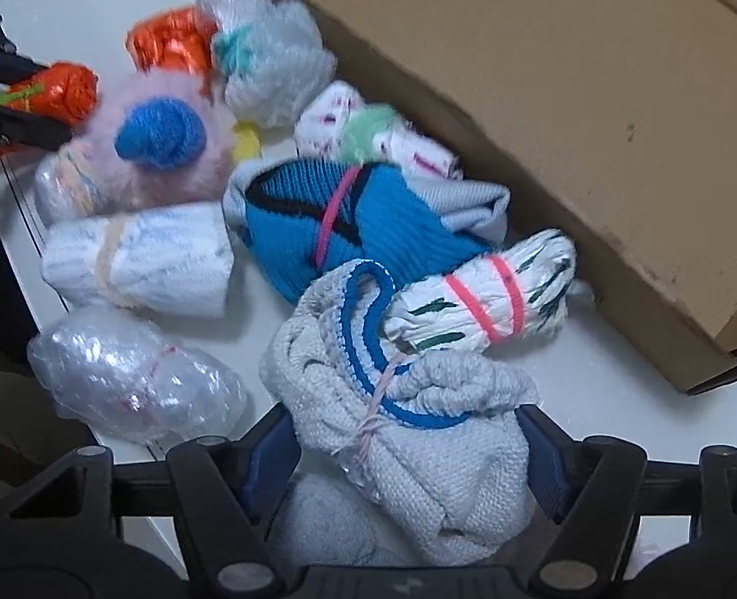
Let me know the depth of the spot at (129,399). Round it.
15 cm
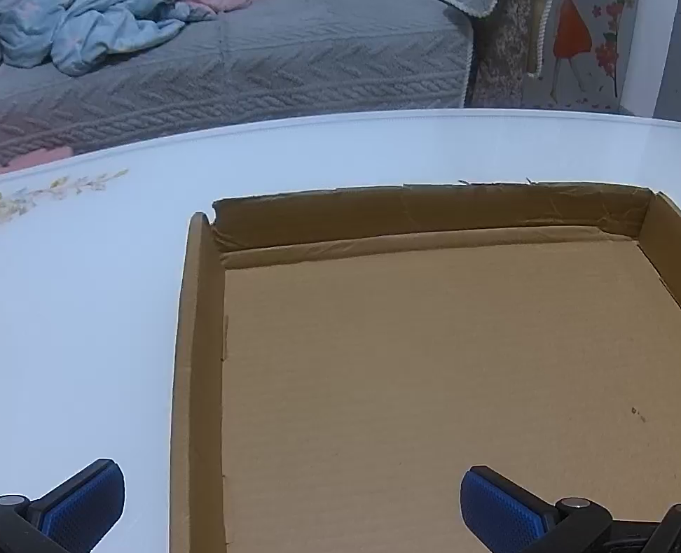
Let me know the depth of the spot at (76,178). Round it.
43 cm
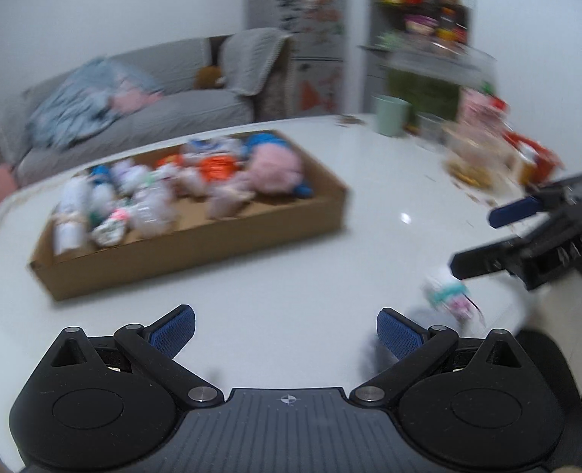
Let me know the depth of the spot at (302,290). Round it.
23 cm
